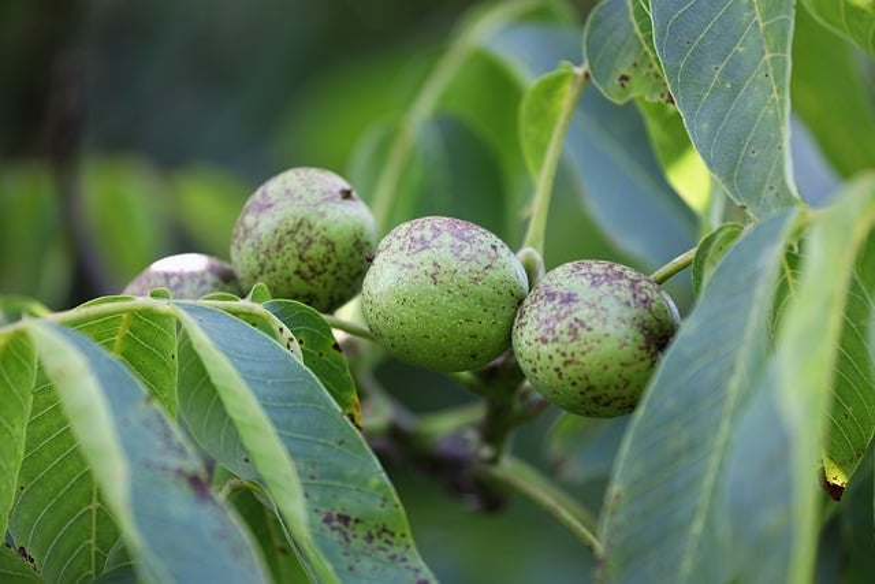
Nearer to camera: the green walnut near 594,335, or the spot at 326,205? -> the green walnut near 594,335
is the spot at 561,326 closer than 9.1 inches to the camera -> nope
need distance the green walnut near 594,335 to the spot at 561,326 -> about 0.4 inches
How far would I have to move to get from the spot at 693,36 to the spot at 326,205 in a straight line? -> about 5.0 inches
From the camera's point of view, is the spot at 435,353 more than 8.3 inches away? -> yep
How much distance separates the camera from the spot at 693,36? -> about 19.9 inches
